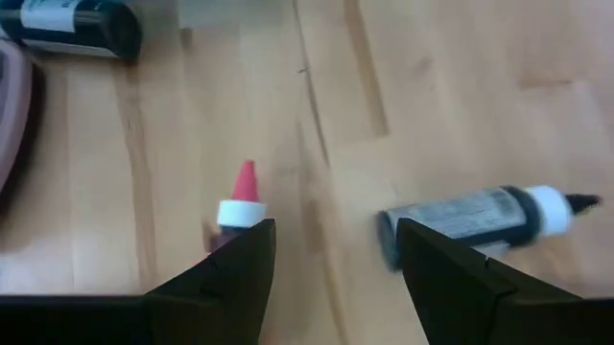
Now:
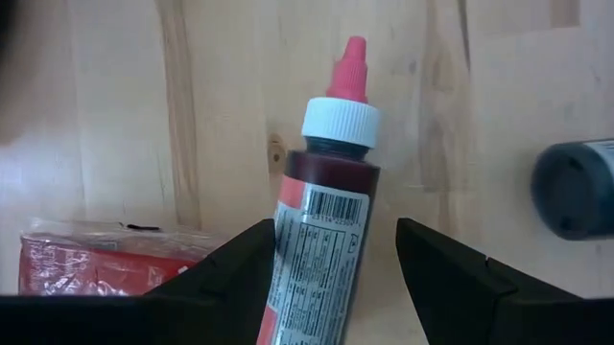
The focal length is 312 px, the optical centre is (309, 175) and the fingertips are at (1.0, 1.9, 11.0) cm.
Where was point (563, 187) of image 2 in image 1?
[385, 237]
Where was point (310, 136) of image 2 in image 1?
[222, 224]
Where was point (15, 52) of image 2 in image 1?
[30, 187]
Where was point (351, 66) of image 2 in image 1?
[245, 179]
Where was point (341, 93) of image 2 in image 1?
[235, 197]
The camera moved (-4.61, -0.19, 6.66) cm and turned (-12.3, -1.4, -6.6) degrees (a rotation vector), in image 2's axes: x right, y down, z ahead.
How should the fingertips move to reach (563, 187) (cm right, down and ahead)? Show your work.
Match in image 1: (385, 237)
Lens distortion: small
With the camera's turn undone = (385, 237) rotated by (12.3, 1.4, 6.6) degrees = (388, 178)
Shift in x = 388 − 563 = -175 px
Pixels from centre = 388 − 309 = 79 px
Depth = (focal length × move right − pixels from centre × move ahead) ÷ shift = (312 × (-4.61) − 79 × 6.66) ÷ (-175) = (-1438.32 − 526.14) ÷ (-175) = -1964.46 ÷ (-175) = 11.2 cm
Right of the camera = (x − centre x) × depth ÷ focal length = (563 − 309) × 11.2 ÷ 312 = 9.1 cm
Down from the camera = (y − centre y) × depth ÷ focal length = (187 − 175) × 11.2 ÷ 312 = 0.4 cm
From the fingertips = (right, down, depth) − fingertips = (9.1, 0.4, 11.2) − (1.0, 1.9, 11.0) = (8.1, -1.5, 0.2) cm
If I closed now, would that point be between the fingertips? no
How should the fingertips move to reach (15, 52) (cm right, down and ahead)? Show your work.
Match in image 1: (30, 187)
Lens distortion: small
With the camera's turn undone = (30, 187) rotated by (12.3, 1.4, 6.6) degrees = (41, 88)
Shift in y = 88 − 52 = 36 px
Pixels from centre = 88 − 175 = -87 px
Depth = (focal length × move down − pixels from centre × move ahead) ÷ shift = (312 × (-0.19) − (-87) × 6.66) ÷ 36 = (-59.28 − (-579.42)) ÷ 36 = 520.14 ÷ 36 = 14.4 cm
Right of the camera ≈ -13.7 cm
Down from the camera ≈ -5.8 cm
From the fingertips = (right, down, depth) − fingertips = (-13.7, -5.8, 14.4) − (1.0, 1.9, 11.0) = (-14.7, -7.7, 3.4) cm
If I closed now, would that point be between the fingertips? no
